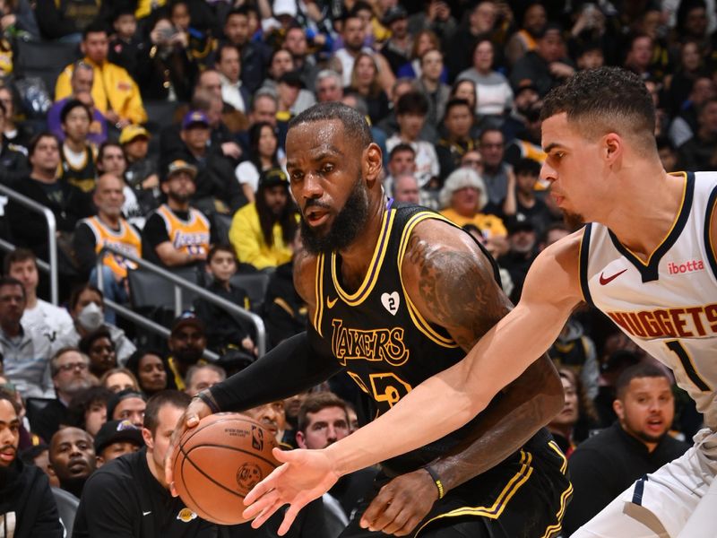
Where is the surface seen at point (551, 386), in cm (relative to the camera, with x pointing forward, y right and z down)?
(375, 63, 38)

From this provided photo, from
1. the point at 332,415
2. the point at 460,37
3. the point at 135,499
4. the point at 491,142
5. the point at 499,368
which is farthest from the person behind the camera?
the point at 460,37

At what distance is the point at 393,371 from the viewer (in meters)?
3.80

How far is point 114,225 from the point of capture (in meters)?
9.48

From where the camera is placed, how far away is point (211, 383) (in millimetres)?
7172

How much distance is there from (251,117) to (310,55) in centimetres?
186

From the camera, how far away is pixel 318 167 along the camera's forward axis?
3.76 m

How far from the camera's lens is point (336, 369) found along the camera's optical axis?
4383 millimetres

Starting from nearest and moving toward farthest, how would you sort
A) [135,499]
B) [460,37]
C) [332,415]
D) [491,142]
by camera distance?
[135,499]
[332,415]
[491,142]
[460,37]

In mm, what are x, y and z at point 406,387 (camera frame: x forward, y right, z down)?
(3803, 158, 391)

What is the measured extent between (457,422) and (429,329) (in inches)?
14.9

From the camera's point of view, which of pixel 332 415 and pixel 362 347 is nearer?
pixel 362 347

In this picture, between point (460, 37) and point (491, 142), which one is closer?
point (491, 142)

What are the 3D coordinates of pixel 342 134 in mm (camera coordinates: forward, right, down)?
(3801, -52, -441)

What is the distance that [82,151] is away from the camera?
10094 mm

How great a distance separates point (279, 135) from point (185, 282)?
10.1 ft

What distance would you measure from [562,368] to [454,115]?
4334mm

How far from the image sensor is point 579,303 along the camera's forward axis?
369 cm

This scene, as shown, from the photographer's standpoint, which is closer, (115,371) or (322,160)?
(322,160)

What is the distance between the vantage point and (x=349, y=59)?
508 inches

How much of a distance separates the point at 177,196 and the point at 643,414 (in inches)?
190

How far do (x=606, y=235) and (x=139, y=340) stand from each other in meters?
6.37

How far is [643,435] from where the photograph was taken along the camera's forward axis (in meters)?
6.41
